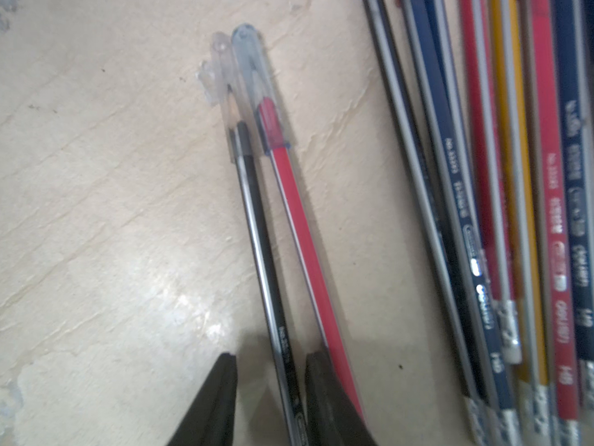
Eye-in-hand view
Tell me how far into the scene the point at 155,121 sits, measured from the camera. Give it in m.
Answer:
0.108 m.
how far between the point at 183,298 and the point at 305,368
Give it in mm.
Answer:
52 mm.
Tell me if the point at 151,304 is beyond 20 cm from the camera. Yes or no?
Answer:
No.
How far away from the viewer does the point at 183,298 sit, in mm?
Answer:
104 mm.
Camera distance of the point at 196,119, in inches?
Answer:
4.2 in.
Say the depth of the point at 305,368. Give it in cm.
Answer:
10.4 cm.
